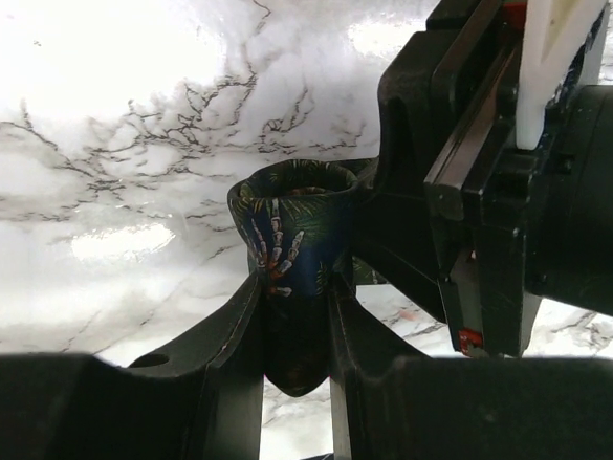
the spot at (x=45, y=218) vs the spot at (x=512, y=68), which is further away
spot at (x=45, y=218)
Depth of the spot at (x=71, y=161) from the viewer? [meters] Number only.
0.177
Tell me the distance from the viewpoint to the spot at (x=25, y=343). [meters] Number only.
0.198
